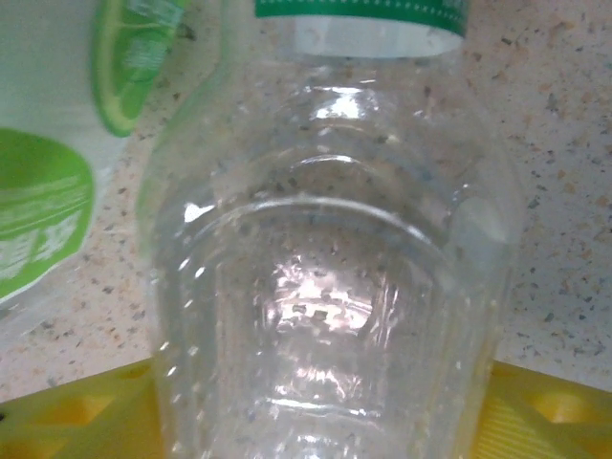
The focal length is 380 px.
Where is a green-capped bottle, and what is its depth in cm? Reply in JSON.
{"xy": [330, 206], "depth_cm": 9.8}
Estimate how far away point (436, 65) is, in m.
0.086
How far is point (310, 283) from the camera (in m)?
0.102
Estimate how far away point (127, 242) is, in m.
0.112
